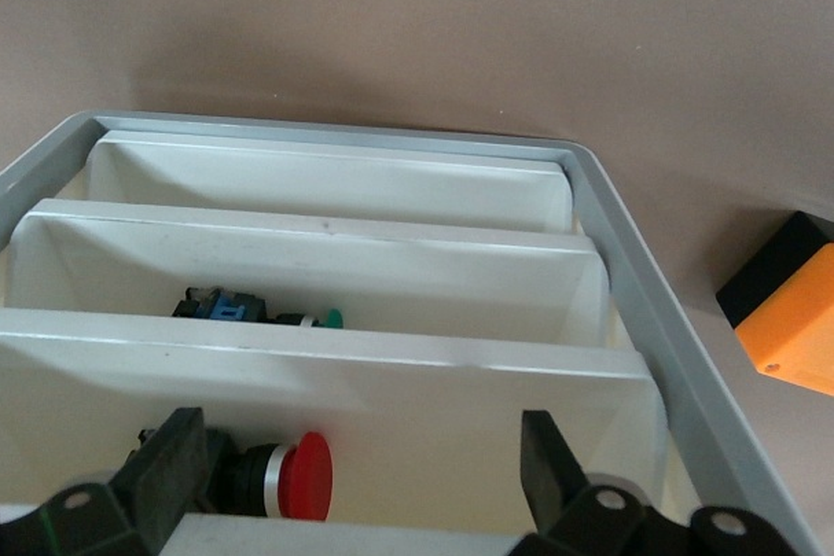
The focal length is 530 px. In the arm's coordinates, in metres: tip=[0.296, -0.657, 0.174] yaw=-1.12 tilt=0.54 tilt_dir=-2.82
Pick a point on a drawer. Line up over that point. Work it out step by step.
Drawer: at (366, 299)
Where the gripper would land: (374, 372)
Offset right in the image ≈ -0.013 m
Offset up in the image ≈ -0.028 m (as if seen from straight overhead; perspective puts the point's pixel above the landing spot)
Image right, in the arm's axes = (cos(yaw), sin(yaw)) = (cos(-1.12), sin(-1.12)) = (0.436, -0.900)
Image up, in the arm's axes = (-sin(yaw), cos(yaw)) = (0.900, 0.436)
Move = offset right × image right + offset up × image up = -0.013 × (0.436, -0.900) + (-0.028) × (0.900, 0.436) = (-0.031, -0.001) m
Goal = tip + move = (0.296, -0.657) + (-0.031, -0.001) = (0.265, -0.658) m
Distance to move = √((-0.031)² + (-0.001)²) = 0.031 m
Lined up to begin with (within 0.02 m)? 0.031 ≥ 0.02, so no
